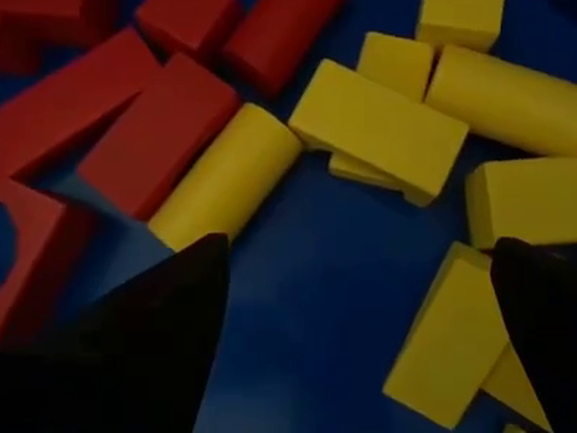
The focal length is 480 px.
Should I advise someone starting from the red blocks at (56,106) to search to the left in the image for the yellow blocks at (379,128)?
No.
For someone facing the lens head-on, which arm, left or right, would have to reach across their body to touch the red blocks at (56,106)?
Left.
